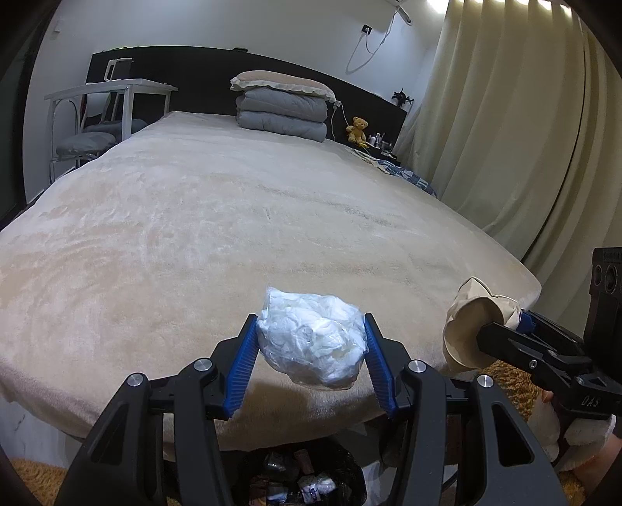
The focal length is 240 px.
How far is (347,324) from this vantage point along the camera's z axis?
0.102 m

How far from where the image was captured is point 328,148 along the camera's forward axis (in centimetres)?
131.0

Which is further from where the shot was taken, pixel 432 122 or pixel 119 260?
pixel 432 122

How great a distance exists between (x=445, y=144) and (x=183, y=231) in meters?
2.060

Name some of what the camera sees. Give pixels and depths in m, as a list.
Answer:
- bed [194, 217]: 0.277 m

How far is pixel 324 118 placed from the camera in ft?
4.679

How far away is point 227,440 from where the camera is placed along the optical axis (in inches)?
5.65

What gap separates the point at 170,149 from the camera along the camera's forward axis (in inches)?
19.29

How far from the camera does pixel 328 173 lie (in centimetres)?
65.5

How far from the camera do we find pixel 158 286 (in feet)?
0.581

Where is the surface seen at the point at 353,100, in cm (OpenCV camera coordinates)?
(37.3, -146.3, 182.8)

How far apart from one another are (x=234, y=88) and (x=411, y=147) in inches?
63.22

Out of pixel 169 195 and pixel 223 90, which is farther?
pixel 223 90

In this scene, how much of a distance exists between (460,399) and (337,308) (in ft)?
0.223

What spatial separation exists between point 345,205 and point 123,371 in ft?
1.441

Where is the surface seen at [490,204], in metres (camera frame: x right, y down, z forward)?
(1.109, -0.345, 1.169)

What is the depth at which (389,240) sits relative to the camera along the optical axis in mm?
404
